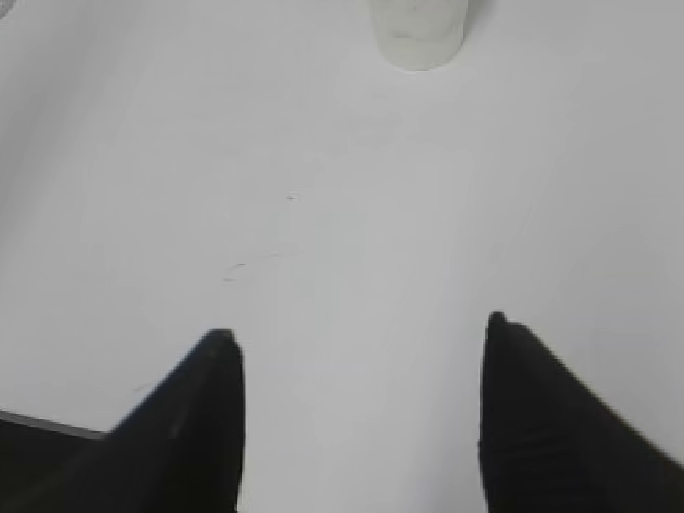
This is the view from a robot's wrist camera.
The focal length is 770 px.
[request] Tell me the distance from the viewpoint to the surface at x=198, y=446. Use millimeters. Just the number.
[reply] 95
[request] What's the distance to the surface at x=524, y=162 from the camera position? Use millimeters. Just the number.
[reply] 408
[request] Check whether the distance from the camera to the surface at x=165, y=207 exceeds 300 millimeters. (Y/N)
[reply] Y
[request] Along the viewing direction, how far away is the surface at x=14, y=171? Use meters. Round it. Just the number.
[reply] 0.44
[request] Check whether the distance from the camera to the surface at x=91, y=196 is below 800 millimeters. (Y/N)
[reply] Y
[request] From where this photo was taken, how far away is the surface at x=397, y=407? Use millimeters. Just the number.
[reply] 346
